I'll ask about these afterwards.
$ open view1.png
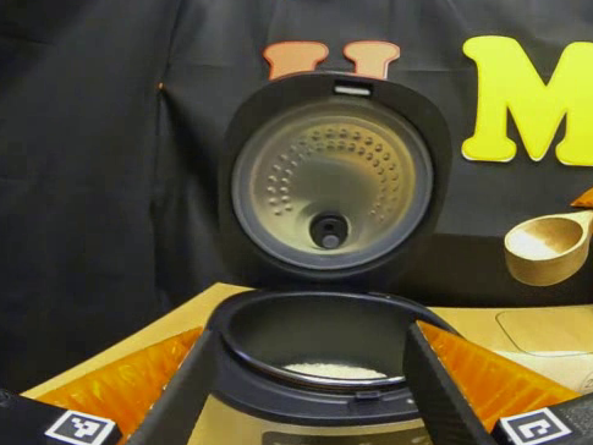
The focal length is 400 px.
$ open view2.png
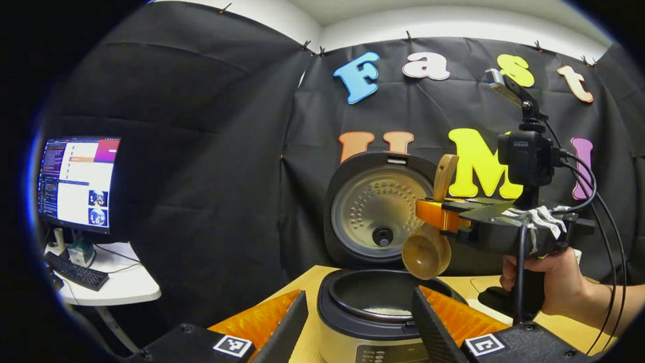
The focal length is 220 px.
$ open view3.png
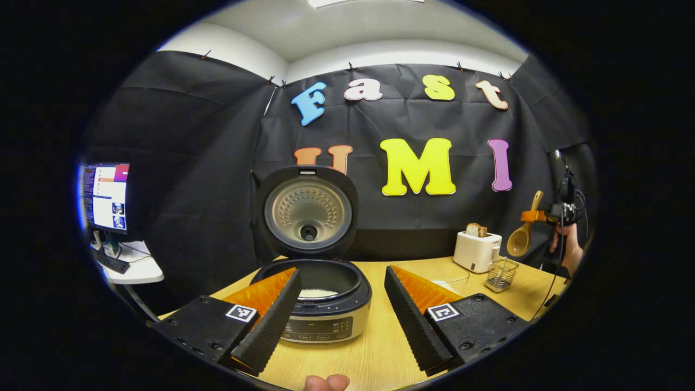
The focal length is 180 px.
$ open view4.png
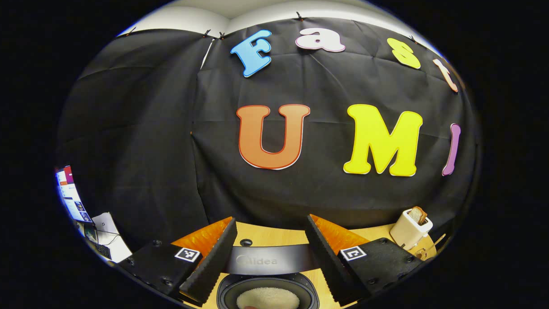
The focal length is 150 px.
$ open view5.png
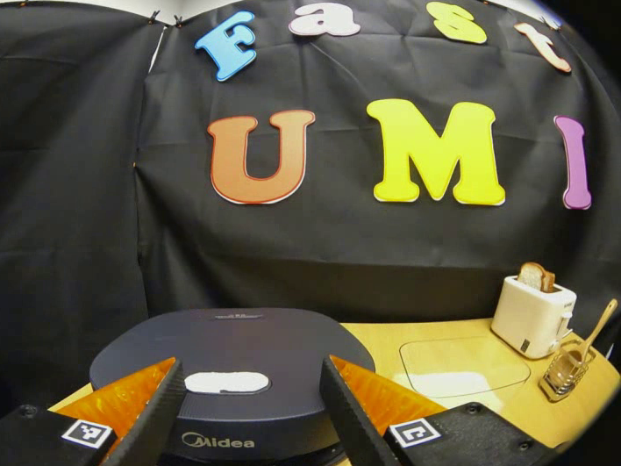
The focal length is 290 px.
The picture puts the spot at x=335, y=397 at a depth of 4.3in.
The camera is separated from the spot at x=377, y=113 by 23.8in.
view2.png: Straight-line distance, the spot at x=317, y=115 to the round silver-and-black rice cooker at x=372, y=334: 38.2in.
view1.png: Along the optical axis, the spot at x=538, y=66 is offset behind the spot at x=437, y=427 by 19.0in.
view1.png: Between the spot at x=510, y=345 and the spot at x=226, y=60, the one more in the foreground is the spot at x=510, y=345.
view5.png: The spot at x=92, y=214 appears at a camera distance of 24.4in.
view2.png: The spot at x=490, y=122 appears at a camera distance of 23.1in.
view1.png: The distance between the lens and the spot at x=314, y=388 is 8.5in.
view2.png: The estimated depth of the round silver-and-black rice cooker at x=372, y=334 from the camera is 6.2in.
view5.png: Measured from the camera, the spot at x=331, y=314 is 27.4in away.
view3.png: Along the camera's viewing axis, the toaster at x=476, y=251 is 18.7in out.
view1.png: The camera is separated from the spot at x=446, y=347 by 5.1in.
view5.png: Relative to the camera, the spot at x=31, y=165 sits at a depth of 17.5in.
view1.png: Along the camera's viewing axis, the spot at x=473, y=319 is 26.3in out.
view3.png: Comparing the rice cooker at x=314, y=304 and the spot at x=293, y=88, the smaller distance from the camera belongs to the rice cooker at x=314, y=304.
